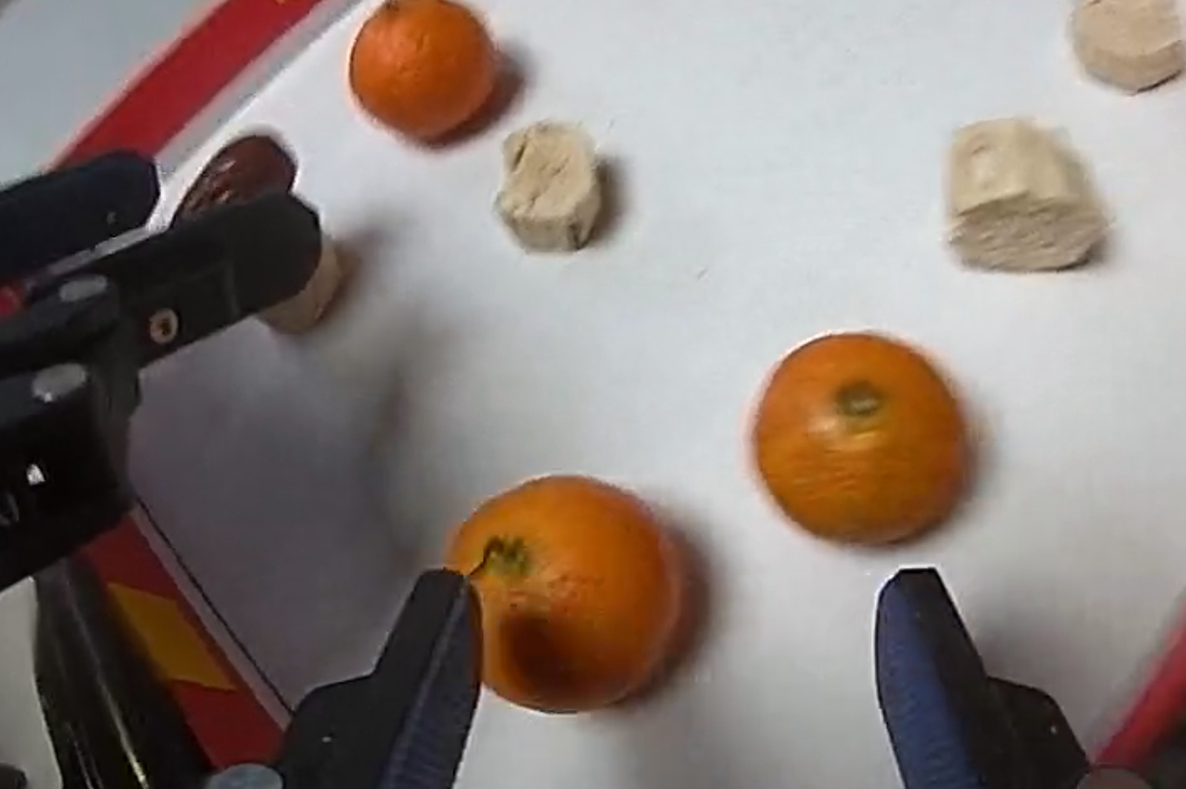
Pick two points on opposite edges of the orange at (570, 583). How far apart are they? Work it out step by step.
Real size ~ 3.3 cm
Endpoints: (538, 478), (609, 705)
Size in the image = sqrt((609 - 538)**2 + (705 - 478)**2) = 238 px
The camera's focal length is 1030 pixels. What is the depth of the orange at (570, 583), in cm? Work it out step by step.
Depth = focal length * real size / size in the image = 1030 * 3.3 / 238 = 14.3 cm
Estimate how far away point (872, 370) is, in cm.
14.2
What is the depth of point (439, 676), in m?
0.10
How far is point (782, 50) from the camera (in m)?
0.22
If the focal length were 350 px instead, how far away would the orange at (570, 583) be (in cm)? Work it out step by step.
Depth = focal length * real size / size in the image = 350 * 3.3 / 238 = 4.9 cm
